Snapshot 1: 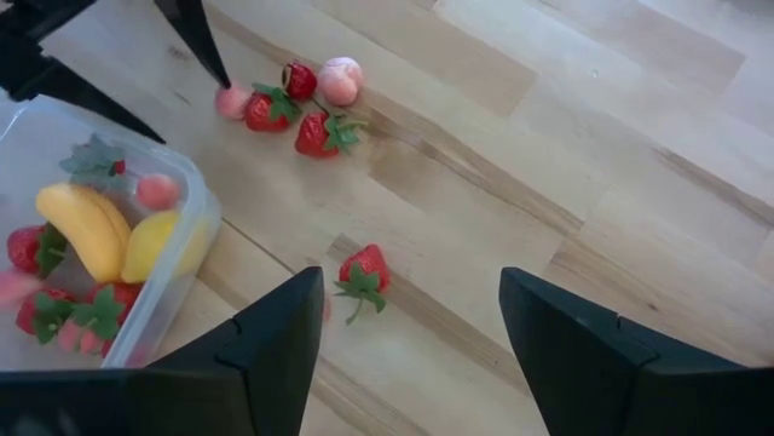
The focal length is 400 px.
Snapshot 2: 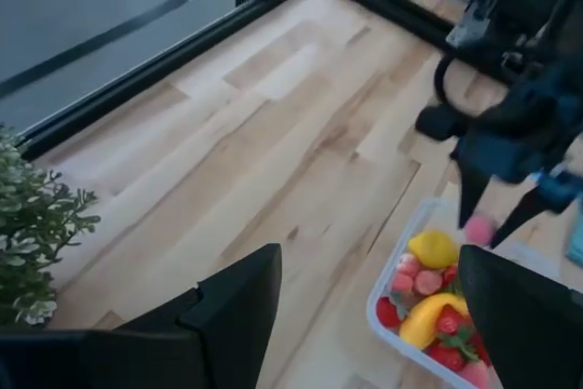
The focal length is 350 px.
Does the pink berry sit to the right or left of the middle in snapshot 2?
right
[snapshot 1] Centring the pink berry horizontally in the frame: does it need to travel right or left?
right
